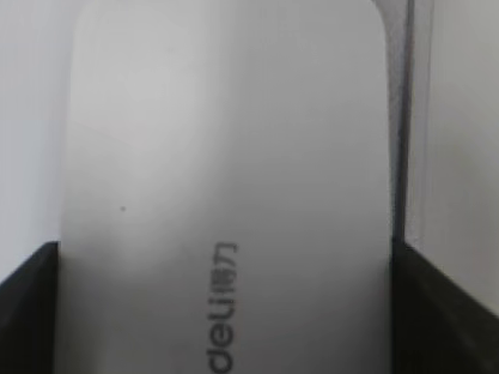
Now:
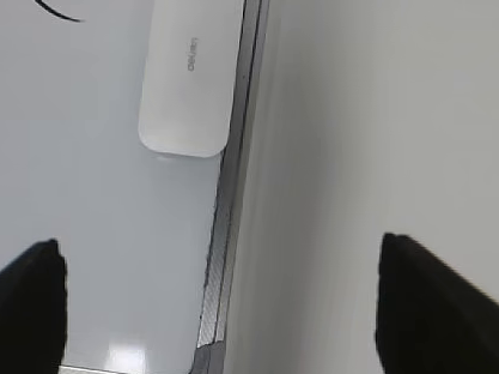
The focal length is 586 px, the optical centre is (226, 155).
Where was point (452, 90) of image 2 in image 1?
out of view
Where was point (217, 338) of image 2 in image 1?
out of view
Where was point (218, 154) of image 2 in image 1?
out of view
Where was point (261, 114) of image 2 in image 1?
hidden
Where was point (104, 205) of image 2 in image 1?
out of view
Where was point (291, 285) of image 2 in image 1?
out of view
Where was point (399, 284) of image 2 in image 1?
on the gripper
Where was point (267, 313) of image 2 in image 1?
out of view
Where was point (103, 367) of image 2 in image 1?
out of view
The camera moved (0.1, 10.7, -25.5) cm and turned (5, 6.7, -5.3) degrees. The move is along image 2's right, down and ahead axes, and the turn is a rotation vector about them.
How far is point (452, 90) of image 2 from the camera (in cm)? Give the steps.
In image 1: out of view, so can't triangulate
Estimated depth ~ 44.1 cm
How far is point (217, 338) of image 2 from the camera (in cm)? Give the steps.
In image 1: out of view, so can't triangulate
Estimated depth ~ 39.4 cm
